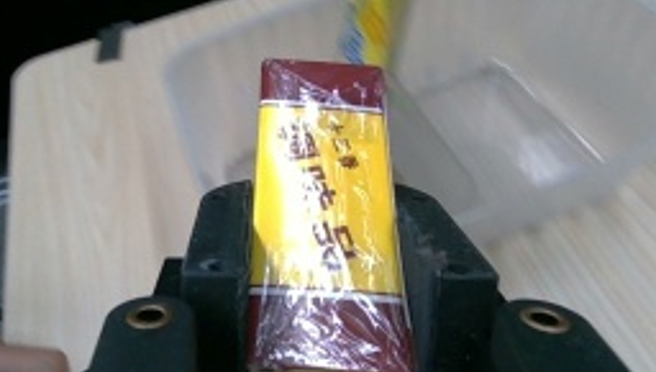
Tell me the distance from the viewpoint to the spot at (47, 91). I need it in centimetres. It's about 42.9 centimeters away.
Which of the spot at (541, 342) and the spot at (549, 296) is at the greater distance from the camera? The spot at (549, 296) sits farther back.
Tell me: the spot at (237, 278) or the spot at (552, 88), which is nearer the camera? The spot at (237, 278) is nearer.
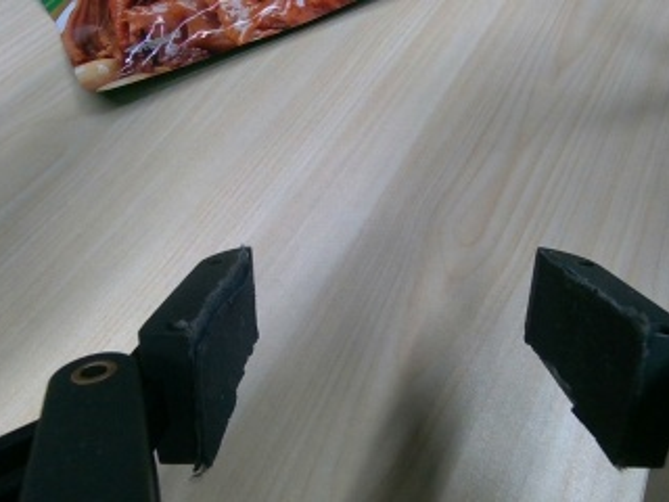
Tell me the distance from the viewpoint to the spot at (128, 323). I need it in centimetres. It's about 14.9 centimeters away.
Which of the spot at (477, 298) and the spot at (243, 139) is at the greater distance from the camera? The spot at (243, 139) sits farther back.
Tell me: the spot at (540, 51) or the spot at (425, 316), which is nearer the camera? The spot at (425, 316) is nearer.
